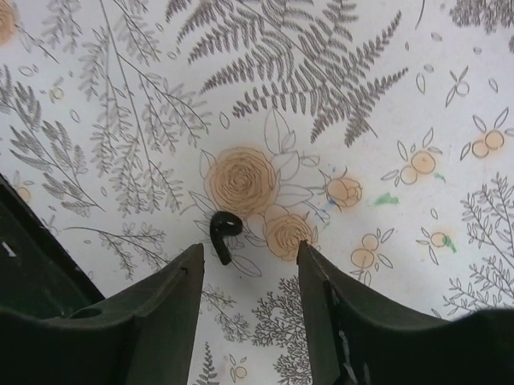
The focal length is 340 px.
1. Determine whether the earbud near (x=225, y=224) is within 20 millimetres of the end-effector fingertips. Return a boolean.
false
